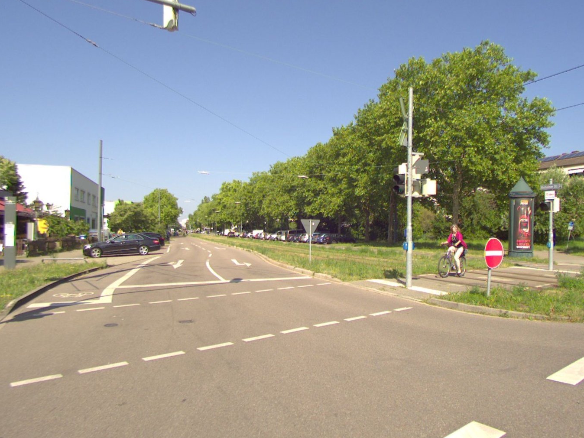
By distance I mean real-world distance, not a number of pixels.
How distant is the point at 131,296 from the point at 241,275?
4.97 meters

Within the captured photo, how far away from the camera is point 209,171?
163ft

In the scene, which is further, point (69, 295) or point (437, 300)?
point (69, 295)

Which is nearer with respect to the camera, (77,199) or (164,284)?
(164,284)

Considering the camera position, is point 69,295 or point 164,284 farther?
point 164,284

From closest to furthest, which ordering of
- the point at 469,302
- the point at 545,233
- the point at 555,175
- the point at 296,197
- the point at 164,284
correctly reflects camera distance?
the point at 469,302, the point at 164,284, the point at 555,175, the point at 545,233, the point at 296,197

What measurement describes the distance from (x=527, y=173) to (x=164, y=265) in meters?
26.9

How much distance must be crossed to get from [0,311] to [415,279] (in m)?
10.7

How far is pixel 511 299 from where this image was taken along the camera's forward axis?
9.16m

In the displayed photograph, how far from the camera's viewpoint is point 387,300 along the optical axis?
9063mm

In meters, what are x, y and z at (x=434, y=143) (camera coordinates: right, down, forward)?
(10.40, -5.27, 31.67)

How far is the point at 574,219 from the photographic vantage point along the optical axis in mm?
48077

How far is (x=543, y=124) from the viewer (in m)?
32.9

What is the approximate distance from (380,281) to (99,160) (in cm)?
4249

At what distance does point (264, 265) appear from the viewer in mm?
18205

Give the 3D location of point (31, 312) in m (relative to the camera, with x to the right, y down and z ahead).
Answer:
(-4.77, 1.65, 7.76)

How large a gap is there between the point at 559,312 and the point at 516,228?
23.9m

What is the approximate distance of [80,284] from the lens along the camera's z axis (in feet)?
39.6

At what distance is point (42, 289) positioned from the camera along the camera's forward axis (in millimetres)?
10647

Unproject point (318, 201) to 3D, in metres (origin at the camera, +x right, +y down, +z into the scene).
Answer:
(3.46, -2.23, 57.27)

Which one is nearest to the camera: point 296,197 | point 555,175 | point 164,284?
point 164,284

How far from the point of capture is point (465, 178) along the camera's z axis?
133ft

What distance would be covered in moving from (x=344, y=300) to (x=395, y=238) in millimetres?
47590
